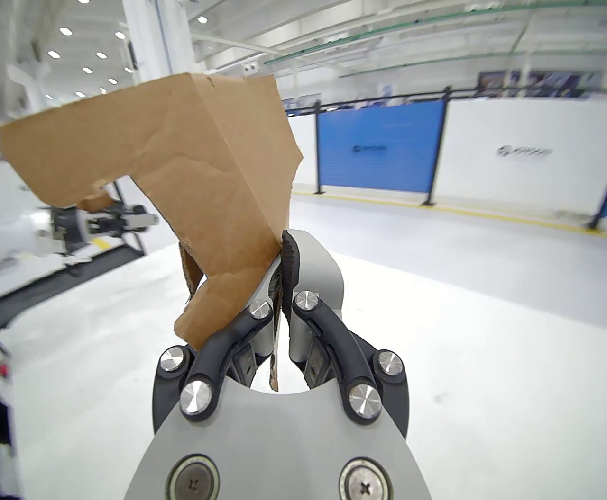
The longest measurement of the blue board located at (372, 148) is around 4.4 ft.
From the image, the width of the blue board located at (372, 148) is estimated at 2.9 ft.
The estimated depth of the cardboard located at (209, 148) from the camera is 0.3 ft.
The picture puts the blue board located at (372, 148) at a depth of 8.6 ft.
